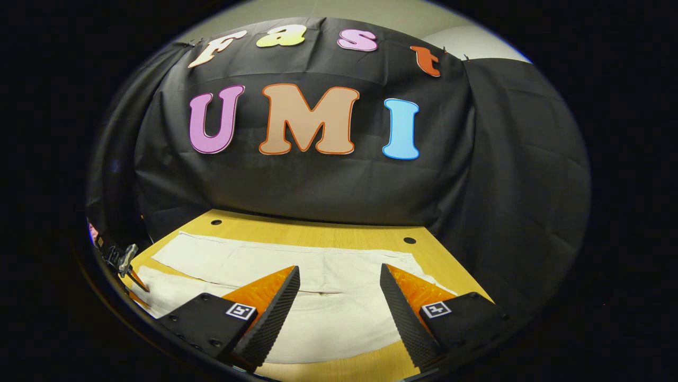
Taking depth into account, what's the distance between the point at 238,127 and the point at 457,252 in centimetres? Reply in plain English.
About 103.7cm apart.

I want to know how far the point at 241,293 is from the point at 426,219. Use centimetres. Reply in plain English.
approx 66.7cm

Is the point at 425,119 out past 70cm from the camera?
nope

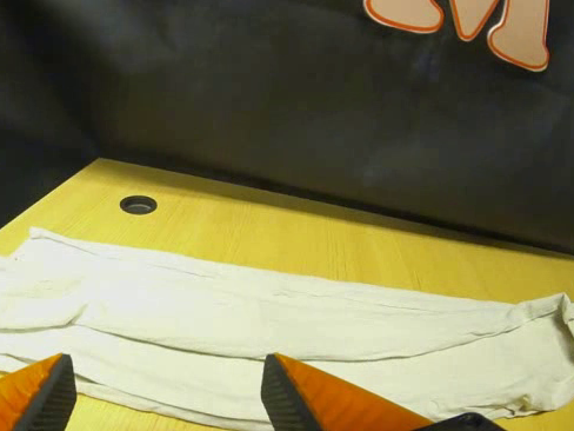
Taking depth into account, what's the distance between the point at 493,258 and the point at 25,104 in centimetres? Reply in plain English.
About 75.9cm apart.

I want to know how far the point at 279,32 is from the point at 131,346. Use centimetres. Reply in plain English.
approx 39.4cm

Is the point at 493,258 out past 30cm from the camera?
yep

